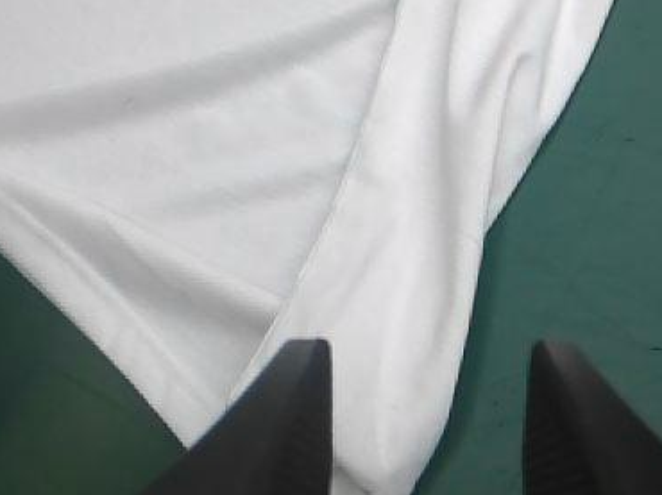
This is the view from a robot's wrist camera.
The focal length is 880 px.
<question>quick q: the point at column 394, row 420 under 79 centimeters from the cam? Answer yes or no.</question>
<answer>Yes.</answer>
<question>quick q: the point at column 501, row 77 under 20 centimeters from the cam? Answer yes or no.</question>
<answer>No.</answer>
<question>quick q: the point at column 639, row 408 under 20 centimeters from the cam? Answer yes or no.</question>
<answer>No.</answer>
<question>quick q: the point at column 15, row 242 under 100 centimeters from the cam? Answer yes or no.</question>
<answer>Yes.</answer>
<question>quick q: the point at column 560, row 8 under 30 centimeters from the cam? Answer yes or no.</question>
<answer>No.</answer>
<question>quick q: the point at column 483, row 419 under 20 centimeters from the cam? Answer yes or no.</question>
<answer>No.</answer>
